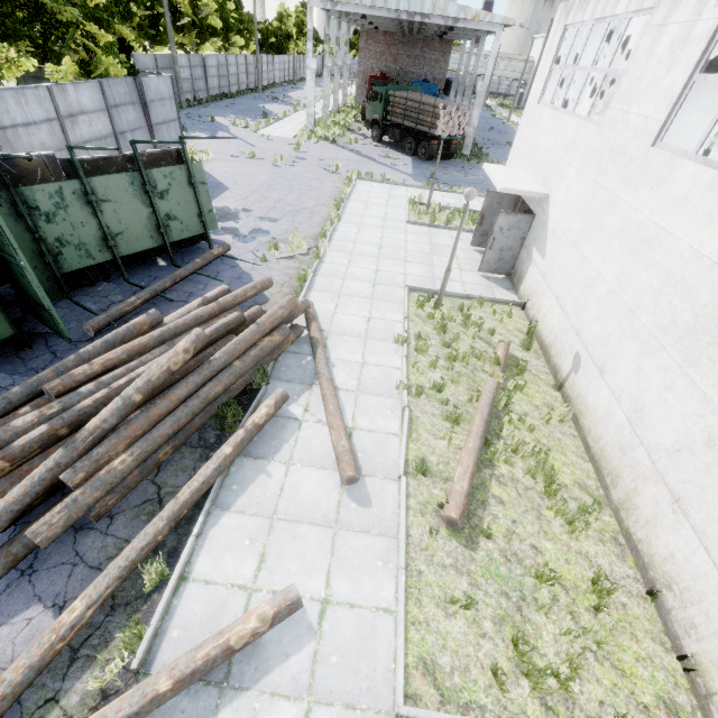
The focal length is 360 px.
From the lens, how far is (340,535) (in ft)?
18.3

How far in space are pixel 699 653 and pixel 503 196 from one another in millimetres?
13289

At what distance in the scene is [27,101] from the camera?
11.4 m

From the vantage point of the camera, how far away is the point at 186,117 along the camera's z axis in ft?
95.9

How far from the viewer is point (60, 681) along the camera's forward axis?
4051mm

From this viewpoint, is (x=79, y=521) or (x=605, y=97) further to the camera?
(x=605, y=97)

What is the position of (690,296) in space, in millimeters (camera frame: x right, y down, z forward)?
(5043, -947, 5461)

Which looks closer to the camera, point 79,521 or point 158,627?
point 158,627

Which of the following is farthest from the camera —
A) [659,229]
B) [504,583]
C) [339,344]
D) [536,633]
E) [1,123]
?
[1,123]

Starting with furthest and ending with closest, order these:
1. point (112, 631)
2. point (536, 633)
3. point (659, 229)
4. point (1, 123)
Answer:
point (1, 123) → point (659, 229) → point (536, 633) → point (112, 631)

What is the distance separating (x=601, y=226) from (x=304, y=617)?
9387mm

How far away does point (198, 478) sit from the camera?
18.5 ft

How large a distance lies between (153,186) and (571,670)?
13.5 m

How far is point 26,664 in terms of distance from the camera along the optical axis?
3.89 meters

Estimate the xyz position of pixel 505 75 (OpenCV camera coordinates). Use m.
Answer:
(28.90, -55.92, 70.88)

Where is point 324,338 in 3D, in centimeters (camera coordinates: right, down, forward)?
(-88, -54, 928)

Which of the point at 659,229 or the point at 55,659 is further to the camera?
the point at 659,229

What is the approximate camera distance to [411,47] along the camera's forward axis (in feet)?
135

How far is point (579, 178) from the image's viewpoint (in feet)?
30.2

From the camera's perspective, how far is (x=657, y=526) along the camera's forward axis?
5.43 meters

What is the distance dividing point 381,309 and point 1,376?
878cm

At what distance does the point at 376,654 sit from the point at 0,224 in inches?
359

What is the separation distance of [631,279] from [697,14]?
452 cm
